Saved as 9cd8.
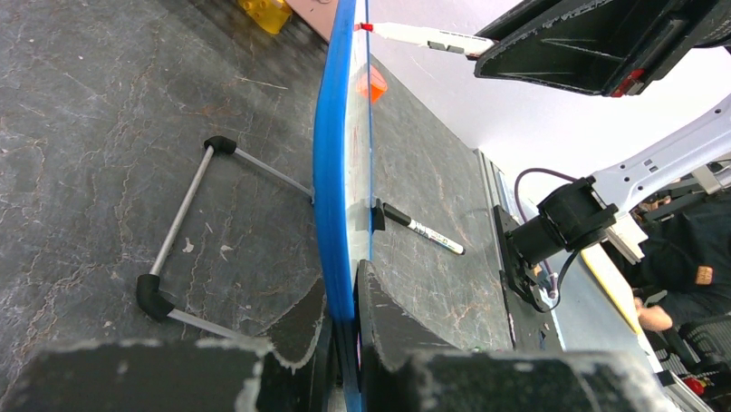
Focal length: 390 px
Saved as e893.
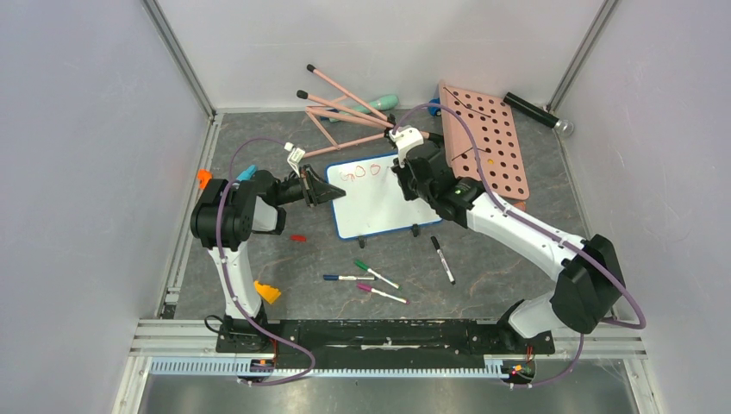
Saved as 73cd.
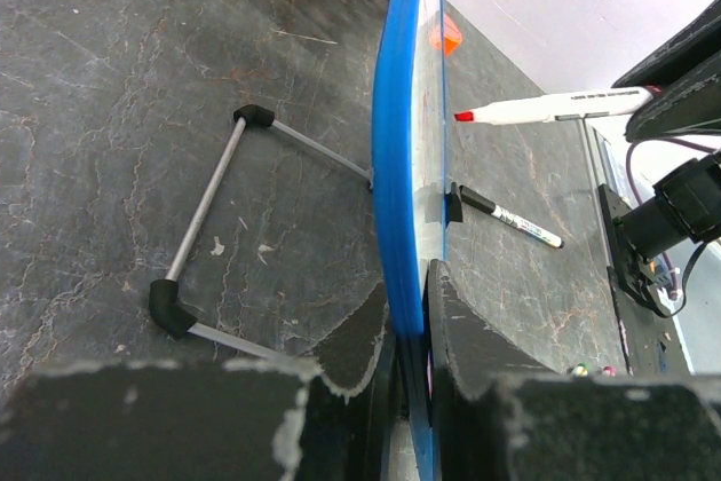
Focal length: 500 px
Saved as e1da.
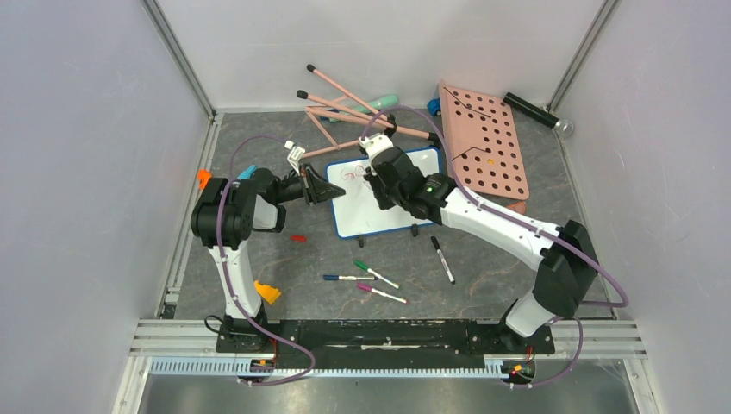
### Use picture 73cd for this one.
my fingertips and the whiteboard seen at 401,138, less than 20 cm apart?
Yes.

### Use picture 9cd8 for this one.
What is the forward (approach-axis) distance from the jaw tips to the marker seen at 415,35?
Around 12.8 cm.

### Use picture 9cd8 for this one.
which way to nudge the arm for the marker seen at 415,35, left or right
Right.

